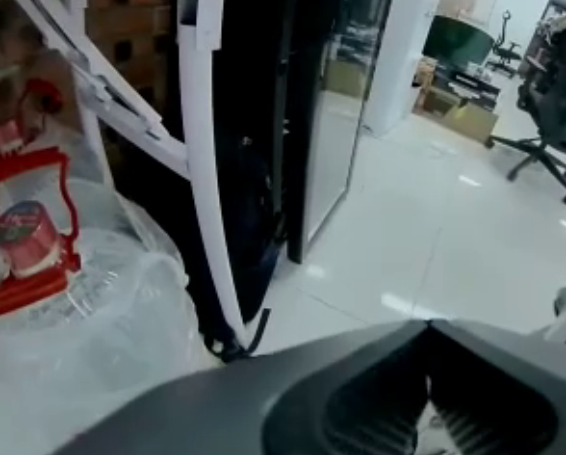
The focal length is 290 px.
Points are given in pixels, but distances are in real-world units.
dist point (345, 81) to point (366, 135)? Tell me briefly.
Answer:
Best guess: 86.8 cm.
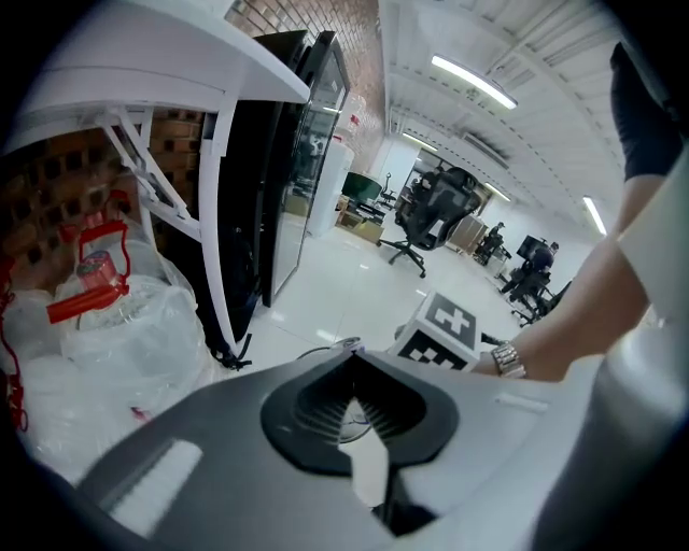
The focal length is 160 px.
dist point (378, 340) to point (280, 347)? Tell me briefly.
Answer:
Best guess: 48.1 cm.
